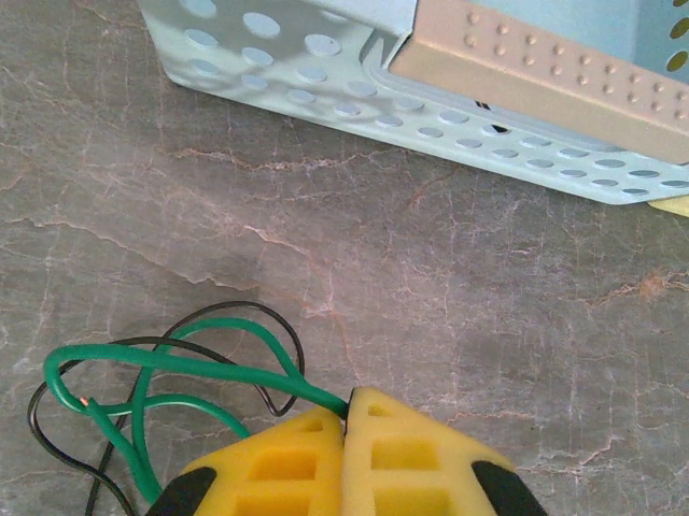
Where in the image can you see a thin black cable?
(65,452)

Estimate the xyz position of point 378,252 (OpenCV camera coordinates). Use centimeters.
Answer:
(1.5, -0.3, 15.9)

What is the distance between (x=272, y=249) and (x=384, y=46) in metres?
0.083

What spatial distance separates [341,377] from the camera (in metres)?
0.152

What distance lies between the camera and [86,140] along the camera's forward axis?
0.443 ft

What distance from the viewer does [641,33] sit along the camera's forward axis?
19.1 centimetres

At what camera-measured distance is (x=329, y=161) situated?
0.157 m

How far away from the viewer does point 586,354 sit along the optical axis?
0.181 m

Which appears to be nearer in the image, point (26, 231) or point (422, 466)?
point (422, 466)

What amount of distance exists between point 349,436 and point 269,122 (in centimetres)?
11.6

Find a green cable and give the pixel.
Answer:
[163, 363]

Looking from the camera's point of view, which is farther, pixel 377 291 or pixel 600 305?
pixel 600 305

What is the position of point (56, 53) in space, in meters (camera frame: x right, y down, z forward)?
(-0.091, -0.066, 0.135)

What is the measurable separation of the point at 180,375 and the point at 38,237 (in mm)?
61

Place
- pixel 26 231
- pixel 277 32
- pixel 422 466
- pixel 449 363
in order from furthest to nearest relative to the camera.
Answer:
pixel 449 363 > pixel 26 231 > pixel 277 32 > pixel 422 466

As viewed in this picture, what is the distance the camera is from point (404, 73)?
0.085m

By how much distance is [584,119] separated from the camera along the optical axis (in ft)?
0.294

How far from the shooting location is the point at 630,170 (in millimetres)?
141

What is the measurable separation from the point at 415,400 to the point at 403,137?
97mm
